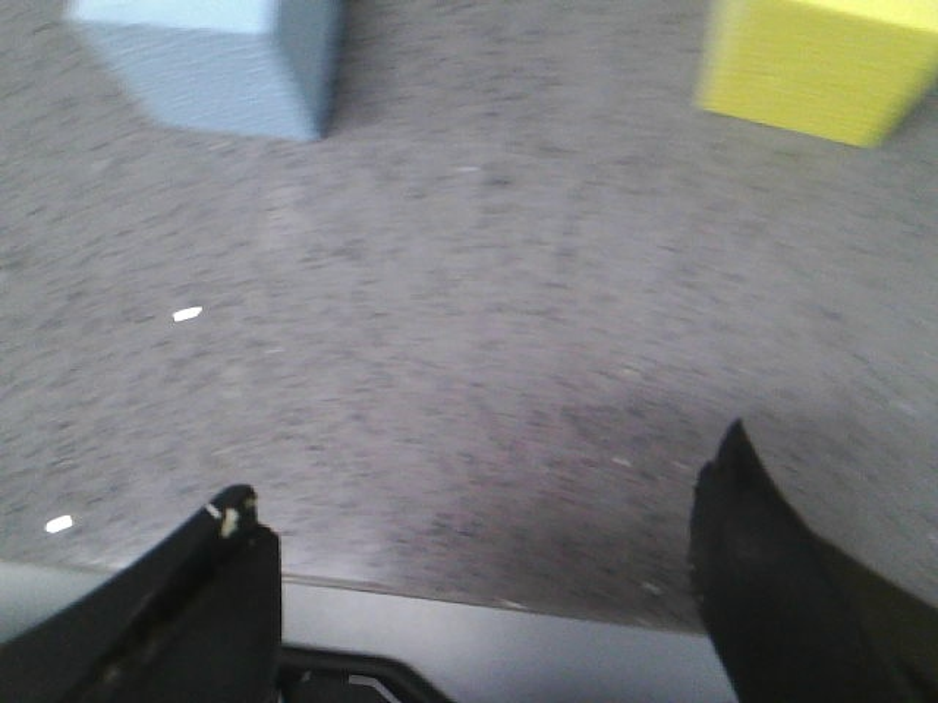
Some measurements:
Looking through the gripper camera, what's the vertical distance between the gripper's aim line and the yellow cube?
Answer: Up by 6.9 cm.
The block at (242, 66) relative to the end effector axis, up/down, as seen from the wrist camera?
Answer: Up by 7.0 cm.
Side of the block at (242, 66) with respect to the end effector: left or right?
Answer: Left.
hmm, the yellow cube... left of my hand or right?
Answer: Right.
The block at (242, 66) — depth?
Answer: 23.2 cm.
